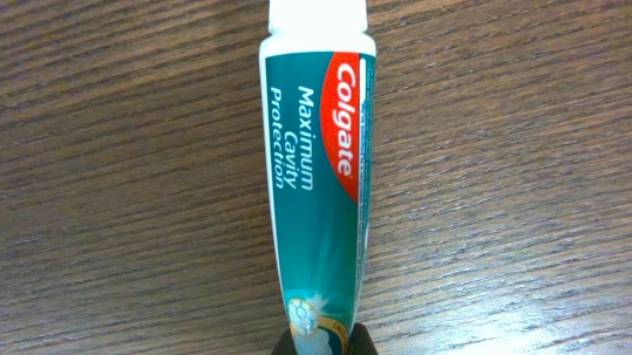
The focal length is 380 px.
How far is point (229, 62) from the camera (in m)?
0.092
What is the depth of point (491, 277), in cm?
9.6
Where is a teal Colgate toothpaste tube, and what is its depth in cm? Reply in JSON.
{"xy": [316, 176], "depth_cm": 7.1}
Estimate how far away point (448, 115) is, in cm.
9.1
